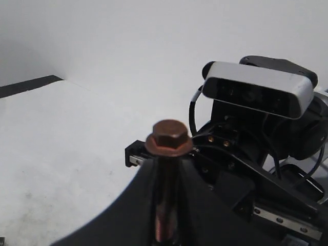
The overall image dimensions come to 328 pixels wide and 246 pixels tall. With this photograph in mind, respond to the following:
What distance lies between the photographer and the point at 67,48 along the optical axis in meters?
0.805

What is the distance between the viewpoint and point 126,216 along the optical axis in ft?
0.235

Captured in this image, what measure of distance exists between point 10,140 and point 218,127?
463 mm

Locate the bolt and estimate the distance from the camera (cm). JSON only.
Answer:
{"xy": [168, 139], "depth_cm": 9.8}

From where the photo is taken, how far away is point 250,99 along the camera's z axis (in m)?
0.189

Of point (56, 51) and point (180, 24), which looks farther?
point (56, 51)

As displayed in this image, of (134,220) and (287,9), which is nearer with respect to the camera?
(134,220)

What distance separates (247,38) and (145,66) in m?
0.292

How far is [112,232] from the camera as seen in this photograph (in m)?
0.063

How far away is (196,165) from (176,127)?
0.346 ft

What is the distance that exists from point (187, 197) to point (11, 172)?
452 mm

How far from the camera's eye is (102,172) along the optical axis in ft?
1.701

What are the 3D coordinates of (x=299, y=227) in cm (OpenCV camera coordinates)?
(8.9, 7.6, 16.9)

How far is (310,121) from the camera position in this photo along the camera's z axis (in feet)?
0.905

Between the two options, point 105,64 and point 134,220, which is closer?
point 134,220

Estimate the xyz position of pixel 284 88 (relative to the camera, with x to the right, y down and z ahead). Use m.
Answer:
(0.080, -0.015, 0.170)

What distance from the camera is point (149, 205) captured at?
7.9 centimetres

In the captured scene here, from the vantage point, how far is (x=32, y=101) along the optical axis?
672 mm
